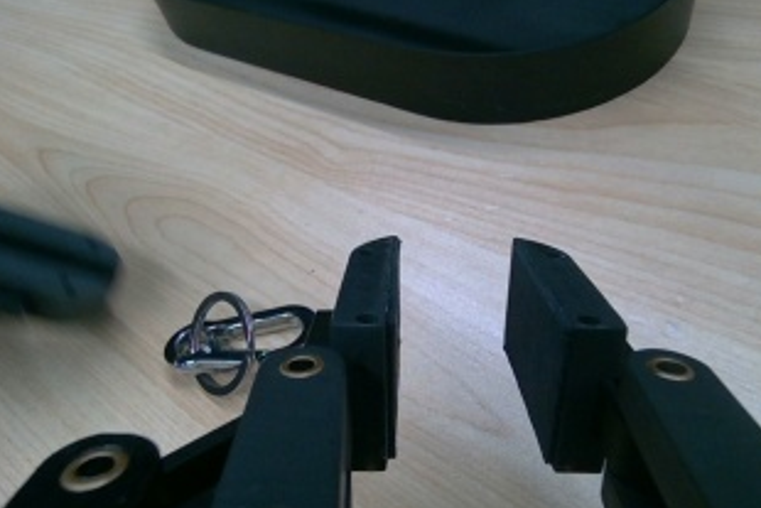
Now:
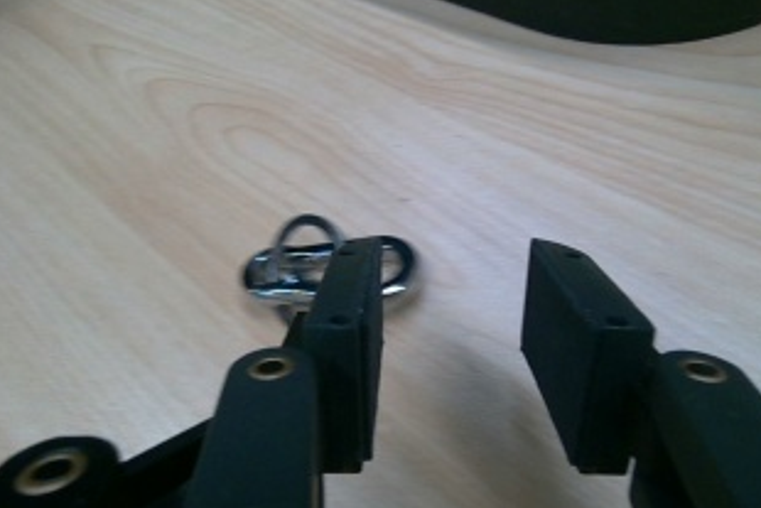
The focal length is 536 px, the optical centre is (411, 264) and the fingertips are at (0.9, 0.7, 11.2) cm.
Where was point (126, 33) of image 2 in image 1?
[70, 136]
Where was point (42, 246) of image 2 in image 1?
out of view
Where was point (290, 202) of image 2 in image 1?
[212, 281]
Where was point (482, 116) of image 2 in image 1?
[380, 193]
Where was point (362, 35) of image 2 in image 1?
[278, 127]
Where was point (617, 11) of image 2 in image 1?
[487, 97]
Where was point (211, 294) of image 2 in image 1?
[140, 368]
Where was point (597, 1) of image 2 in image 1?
[469, 90]
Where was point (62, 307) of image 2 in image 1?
[1, 393]
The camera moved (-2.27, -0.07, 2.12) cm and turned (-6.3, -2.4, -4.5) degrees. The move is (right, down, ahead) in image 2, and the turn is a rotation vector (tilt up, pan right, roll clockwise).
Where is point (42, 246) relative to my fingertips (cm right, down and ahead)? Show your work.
Same point in image 1: out of view, so can't triangulate
Depth: about 17.2 cm
Right of the camera: about -12.0 cm
Down from the camera: about -0.6 cm
From the fingertips = (right, down, depth) - fingertips = (-12.0, -0.6, 17.2) - (0.9, 0.7, 11.2) = (-12.9, -1.3, 6.0) cm
Between the fingers? no
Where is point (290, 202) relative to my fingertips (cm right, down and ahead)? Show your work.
Same point in image 1: (212, 281)
Lens distortion: small
Without the rotation = (212, 281) rotated by (6.3, 2.4, 4.5) degrees = (238, 208)
Shift in x = 238 - 290 = -52 px
Pixels from centre = 238 - 411 = -173 px
Depth = (focal length * move right - pixels from centre * move ahead) / shift = (536 * (-2.27) - (-173) * 2.12) / (-52) = (-1216.72 - (-366.76)) / (-52) = -849.96 / (-52) = 16.3 cm
Right of the camera = (x - centre x) * depth / focal length = (290 - 411) * 16.3 / 536 = -3.7 cm
Down from the camera = (y - centre y) * depth / focal length = (202 - 264) * 16.3 / 536 = -1.9 cm
From the fingertips = (right, down, depth) - fingertips = (-3.7, -1.9, 16.3) - (0.9, 0.7, 11.2) = (-4.6, -2.6, 5.1) cm
Between the fingers? no
